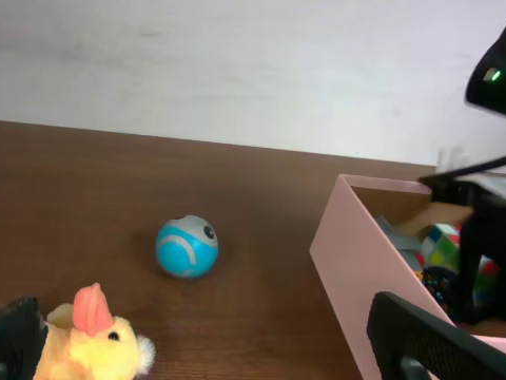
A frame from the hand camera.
Prompt: Tap the yellow plush duck on its right side, camera view. Does the yellow plush duck end up closer or farther, relative to the blue ball?
Response: farther

Prompt: To drag a selection box from the center of the yellow plush duck to the center of the blue ball in top-origin pixel coordinates, would the y displacement be positive or negative?
Response: negative

Prompt: Which image half, right or left, should the arm drop a lid in so it shares a side with the yellow plush duck?
Response: left

Prompt: Which of the blue ball or the yellow plush duck leaves more empty space between itself and the bottom of the image?
Response: the blue ball

